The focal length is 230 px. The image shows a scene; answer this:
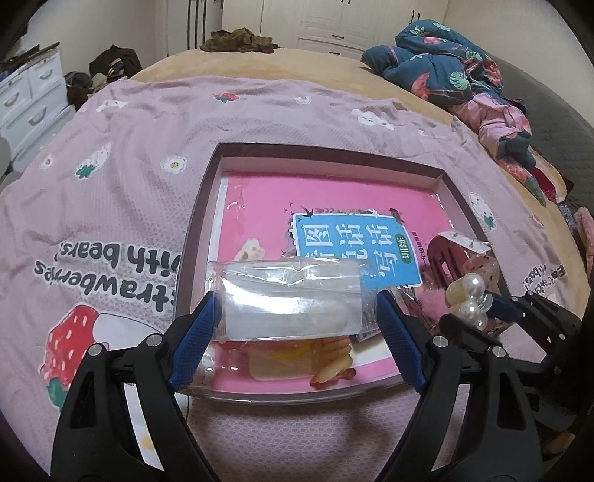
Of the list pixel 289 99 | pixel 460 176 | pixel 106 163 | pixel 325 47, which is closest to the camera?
pixel 106 163

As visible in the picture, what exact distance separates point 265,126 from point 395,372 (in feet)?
1.106

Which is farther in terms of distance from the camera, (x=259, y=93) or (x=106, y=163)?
(x=259, y=93)

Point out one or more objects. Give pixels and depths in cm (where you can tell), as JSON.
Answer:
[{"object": "shallow box", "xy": [219, 163], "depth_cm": 22.7}, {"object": "clear plastic bag", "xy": [290, 297]}, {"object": "pink strawberry-print blanket", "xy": [130, 208], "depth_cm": 18.7}, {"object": "pink book", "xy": [334, 193], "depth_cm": 25.3}]

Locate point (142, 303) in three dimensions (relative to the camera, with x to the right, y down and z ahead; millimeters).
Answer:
(-121, 53, 144)

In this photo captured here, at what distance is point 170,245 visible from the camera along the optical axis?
0.576 feet

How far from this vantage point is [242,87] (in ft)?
1.325

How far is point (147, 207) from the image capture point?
191 millimetres

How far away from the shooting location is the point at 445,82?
683mm

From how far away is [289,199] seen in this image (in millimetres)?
236

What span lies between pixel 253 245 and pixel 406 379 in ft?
0.514

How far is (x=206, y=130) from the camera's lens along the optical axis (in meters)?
0.282

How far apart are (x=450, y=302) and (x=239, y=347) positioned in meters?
0.164

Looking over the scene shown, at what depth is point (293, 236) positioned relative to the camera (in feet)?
0.681

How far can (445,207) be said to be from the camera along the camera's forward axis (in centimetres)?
27.4

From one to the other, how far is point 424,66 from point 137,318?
1.262m

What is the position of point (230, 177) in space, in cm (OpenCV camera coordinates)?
(-7.4, -6.6, 24.2)

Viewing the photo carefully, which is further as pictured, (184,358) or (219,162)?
(219,162)
